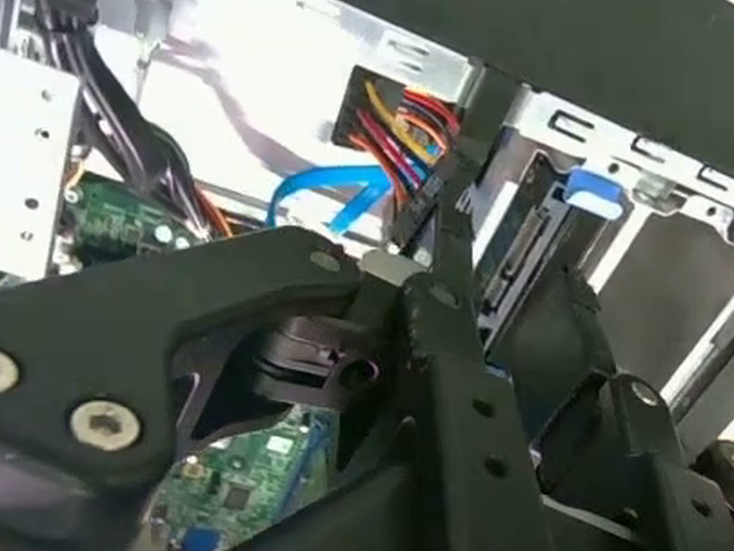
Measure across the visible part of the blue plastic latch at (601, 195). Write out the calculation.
Physical size ≈ 1.7 cm
Opposite edges: (568, 183), (622, 204)
Apparent size = √((622 - 568)² + (204 - 183)²) = 58 px
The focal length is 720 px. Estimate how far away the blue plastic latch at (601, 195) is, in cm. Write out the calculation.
Depth = focal length · physical size / apparent size = 720 · 1.7 / 58 = 21.1 cm
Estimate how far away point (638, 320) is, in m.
0.305
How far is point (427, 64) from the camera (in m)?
0.172
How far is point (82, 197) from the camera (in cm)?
33.8
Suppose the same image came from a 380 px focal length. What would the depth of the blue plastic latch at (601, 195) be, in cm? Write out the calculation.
Depth = focal length · physical size / apparent size = 380 · 1.7 / 58 = 11.1 cm
